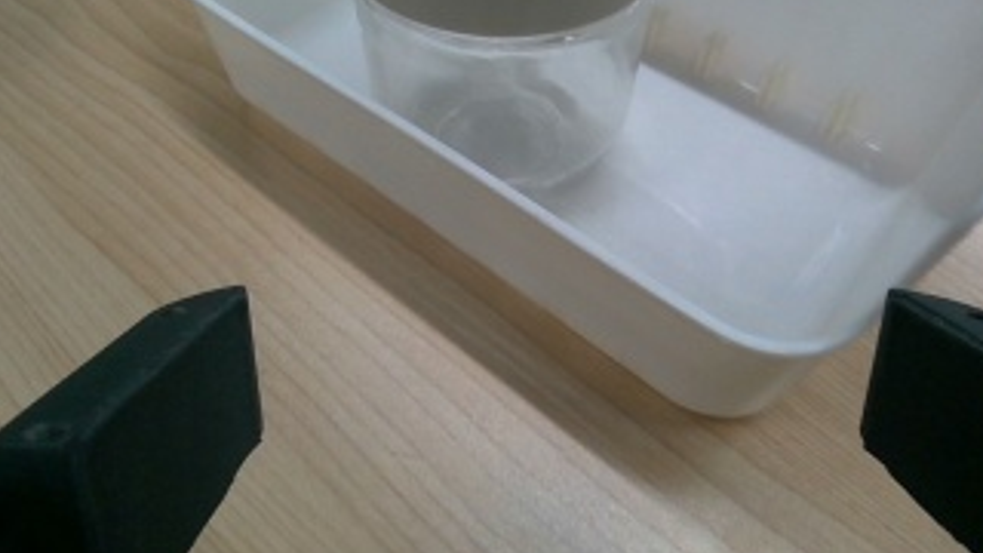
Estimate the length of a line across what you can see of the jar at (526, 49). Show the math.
Actual size ≈ 7.3 cm
Opposite edges: (367, 49), (640, 49)
Size in the image = 640 − 367 = 273 px
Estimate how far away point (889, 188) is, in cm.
21.9
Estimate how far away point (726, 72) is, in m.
0.243
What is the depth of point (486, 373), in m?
0.181
